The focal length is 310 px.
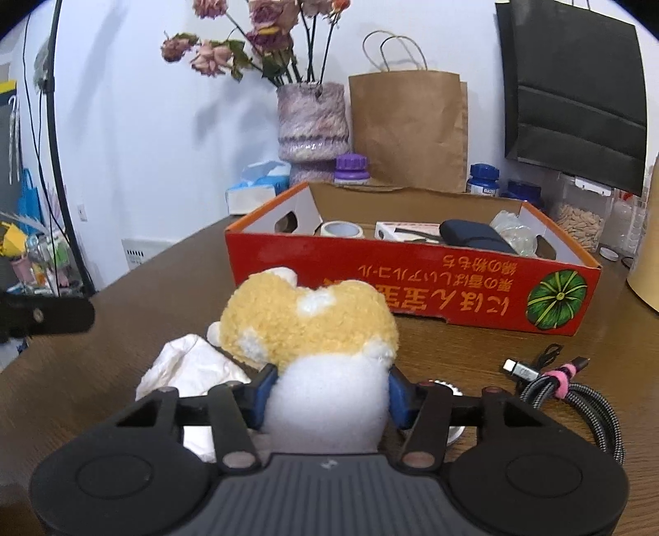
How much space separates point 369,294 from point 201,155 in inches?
30.58

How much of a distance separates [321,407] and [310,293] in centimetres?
5.9

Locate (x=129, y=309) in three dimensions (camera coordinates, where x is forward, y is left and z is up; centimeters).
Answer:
(28.5, 22.0, -1.2)

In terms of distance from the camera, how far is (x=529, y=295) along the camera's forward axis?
8.18 inches

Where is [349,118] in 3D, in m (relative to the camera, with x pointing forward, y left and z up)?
(0.524, -0.036, 0.348)

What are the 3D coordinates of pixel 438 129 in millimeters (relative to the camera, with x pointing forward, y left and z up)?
(430, -179, 278)

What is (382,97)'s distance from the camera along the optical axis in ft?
1.457

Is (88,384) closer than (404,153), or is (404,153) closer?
(88,384)

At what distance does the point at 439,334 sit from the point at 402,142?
0.375m

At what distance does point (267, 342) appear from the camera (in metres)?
0.138

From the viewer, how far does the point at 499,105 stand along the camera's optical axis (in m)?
0.418

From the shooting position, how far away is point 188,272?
35.4 cm

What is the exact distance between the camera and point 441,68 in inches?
16.67

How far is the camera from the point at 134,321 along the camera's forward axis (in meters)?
0.264

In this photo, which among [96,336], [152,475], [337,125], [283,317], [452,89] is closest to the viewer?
[152,475]

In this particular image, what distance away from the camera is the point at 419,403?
0.308ft

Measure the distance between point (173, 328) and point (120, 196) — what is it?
1008 mm

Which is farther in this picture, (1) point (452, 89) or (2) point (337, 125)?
(2) point (337, 125)

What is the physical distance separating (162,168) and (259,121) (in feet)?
1.263

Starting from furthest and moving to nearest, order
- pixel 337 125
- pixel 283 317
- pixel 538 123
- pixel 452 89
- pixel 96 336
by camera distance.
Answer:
pixel 337 125 > pixel 452 89 > pixel 538 123 > pixel 96 336 > pixel 283 317

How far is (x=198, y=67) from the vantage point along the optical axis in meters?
0.361

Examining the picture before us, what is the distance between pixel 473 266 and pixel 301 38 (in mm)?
596

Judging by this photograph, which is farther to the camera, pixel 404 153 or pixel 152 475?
pixel 404 153
